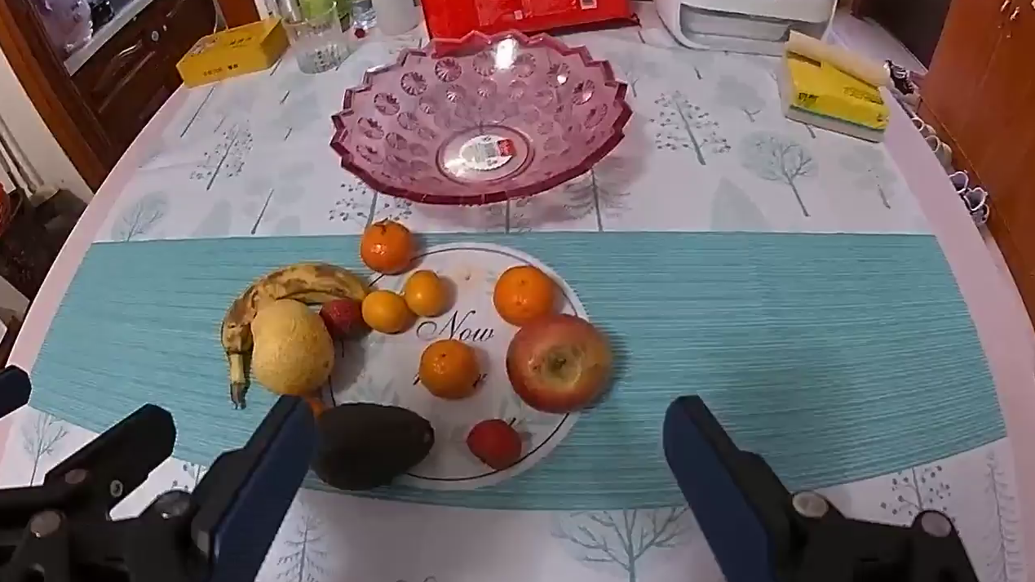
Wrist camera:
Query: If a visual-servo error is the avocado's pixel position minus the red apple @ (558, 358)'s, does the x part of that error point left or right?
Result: left
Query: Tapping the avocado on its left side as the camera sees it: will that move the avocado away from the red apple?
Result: no
